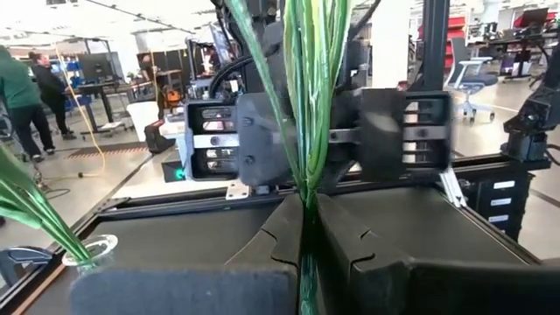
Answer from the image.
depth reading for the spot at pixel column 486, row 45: 4.08 m
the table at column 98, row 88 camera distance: 4.43 m
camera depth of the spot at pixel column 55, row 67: 4.27 m
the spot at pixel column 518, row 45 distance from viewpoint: 4.09 m
